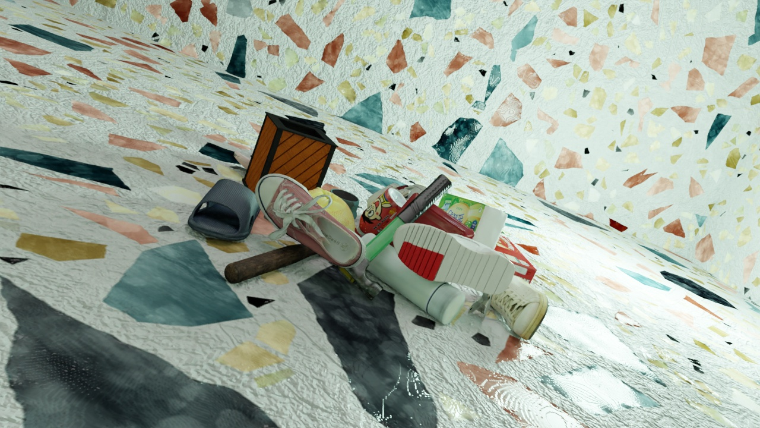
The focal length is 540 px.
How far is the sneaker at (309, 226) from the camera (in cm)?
91.5
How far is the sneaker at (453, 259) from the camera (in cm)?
98.7
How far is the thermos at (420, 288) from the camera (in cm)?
101.2
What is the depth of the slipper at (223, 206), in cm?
100.8
